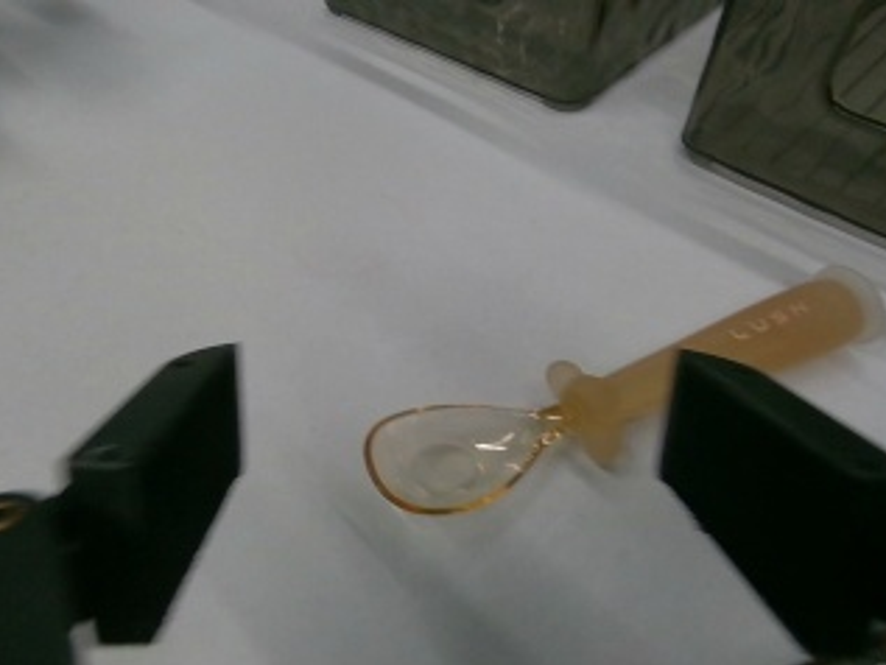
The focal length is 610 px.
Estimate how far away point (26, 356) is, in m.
0.184
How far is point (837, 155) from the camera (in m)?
0.167
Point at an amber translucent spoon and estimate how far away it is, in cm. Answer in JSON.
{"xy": [451, 454], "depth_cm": 14.8}
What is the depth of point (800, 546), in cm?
6.9
